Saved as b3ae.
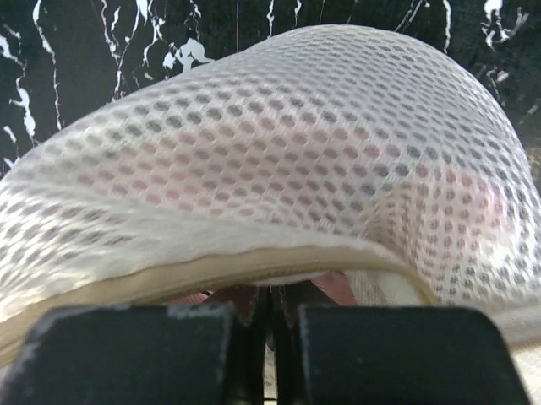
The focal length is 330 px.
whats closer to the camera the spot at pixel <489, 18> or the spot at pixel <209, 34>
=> the spot at pixel <489, 18>
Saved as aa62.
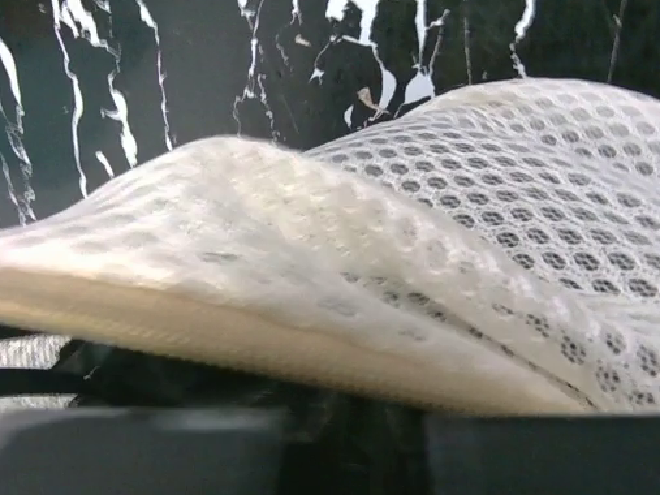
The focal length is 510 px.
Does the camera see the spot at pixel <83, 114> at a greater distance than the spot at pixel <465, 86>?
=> yes
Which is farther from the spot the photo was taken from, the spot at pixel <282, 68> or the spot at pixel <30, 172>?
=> the spot at pixel <30, 172>
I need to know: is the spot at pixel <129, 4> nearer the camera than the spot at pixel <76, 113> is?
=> yes
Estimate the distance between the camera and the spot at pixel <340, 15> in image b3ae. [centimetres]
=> 14.6 centimetres
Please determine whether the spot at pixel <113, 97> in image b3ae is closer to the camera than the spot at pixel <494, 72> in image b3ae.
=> no
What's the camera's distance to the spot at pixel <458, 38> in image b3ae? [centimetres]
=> 13.7 centimetres
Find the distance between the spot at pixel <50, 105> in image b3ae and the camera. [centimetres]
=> 20.0 centimetres
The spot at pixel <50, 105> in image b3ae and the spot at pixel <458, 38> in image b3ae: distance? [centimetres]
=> 22.3 centimetres
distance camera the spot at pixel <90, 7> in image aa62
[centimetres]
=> 19.9 centimetres
